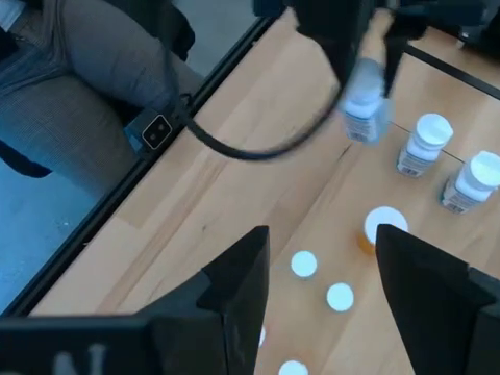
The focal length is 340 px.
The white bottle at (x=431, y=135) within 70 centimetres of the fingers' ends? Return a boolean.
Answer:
true
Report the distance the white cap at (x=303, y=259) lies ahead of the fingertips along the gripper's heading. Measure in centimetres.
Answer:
20 centimetres
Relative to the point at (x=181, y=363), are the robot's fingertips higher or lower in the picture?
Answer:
higher
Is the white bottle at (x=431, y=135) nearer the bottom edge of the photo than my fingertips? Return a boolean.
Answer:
false
